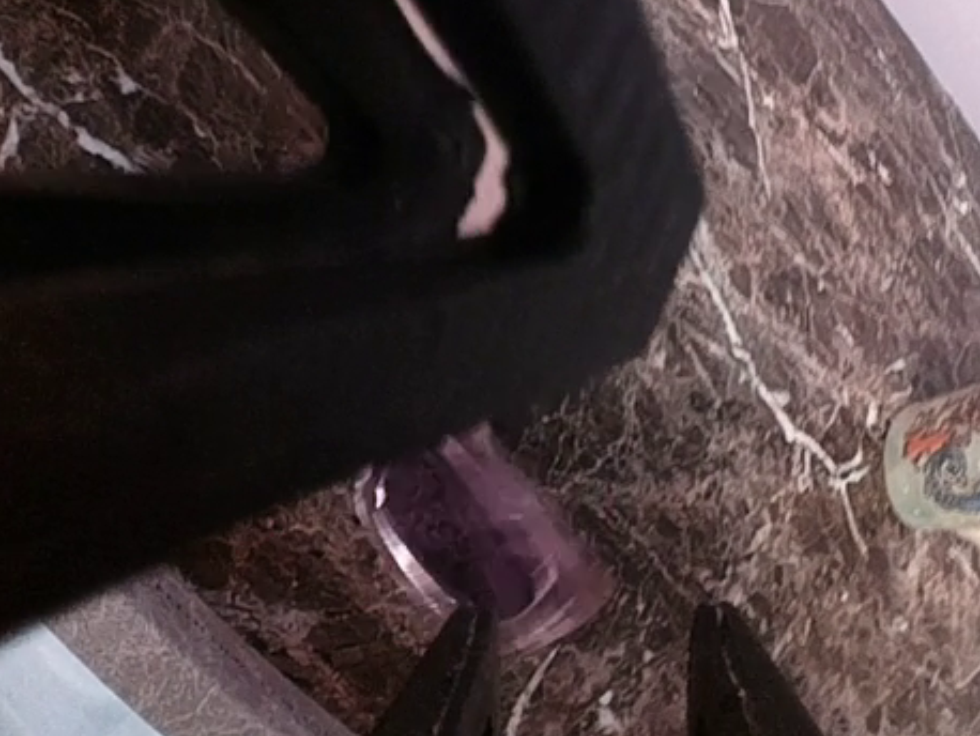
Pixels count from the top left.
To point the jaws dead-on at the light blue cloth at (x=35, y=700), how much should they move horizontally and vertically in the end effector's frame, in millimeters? 157 mm left / 83 mm down
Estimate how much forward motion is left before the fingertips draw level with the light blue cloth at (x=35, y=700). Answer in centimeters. 1.0 cm
